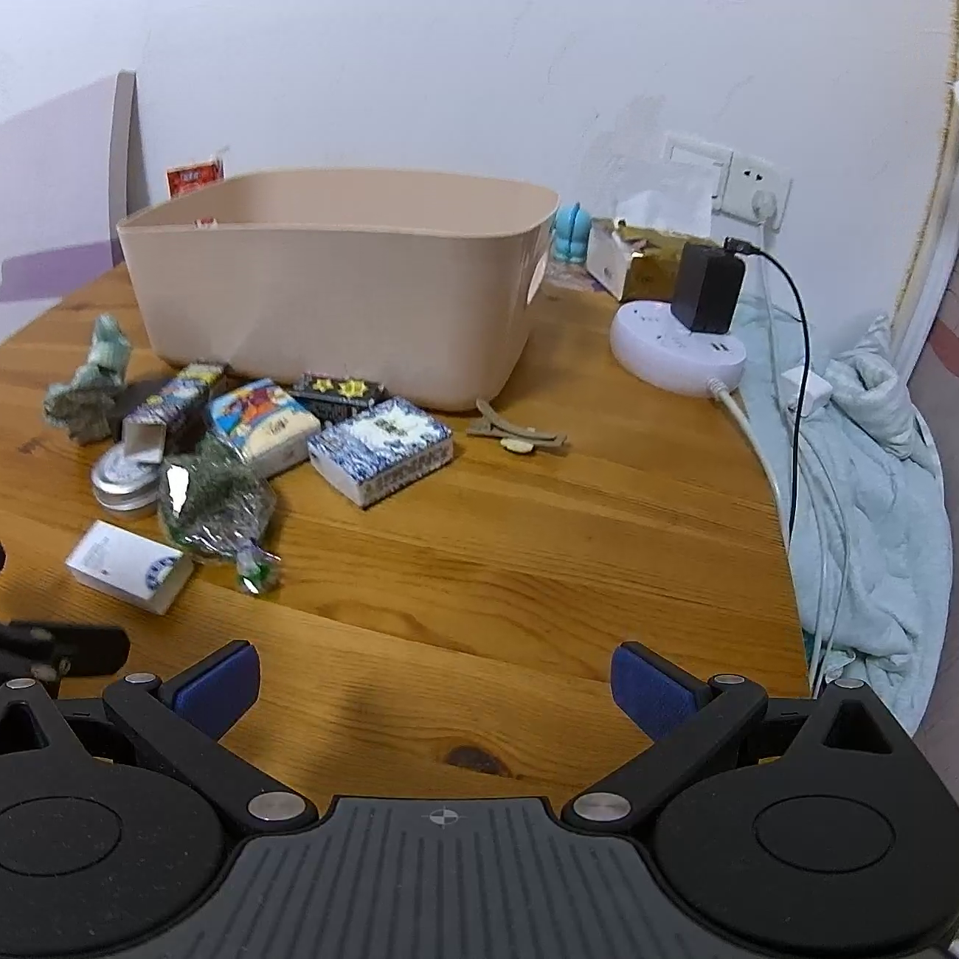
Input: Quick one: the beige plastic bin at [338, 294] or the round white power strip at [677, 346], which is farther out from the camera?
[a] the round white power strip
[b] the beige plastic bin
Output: a
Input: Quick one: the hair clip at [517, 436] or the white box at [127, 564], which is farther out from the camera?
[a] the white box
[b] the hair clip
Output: b
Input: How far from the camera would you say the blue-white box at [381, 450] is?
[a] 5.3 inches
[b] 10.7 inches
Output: b
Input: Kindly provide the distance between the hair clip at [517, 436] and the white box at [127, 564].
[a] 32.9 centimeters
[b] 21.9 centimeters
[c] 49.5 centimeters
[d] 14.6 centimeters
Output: b
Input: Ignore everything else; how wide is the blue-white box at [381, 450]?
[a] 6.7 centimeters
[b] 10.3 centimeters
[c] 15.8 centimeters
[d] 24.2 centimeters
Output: a
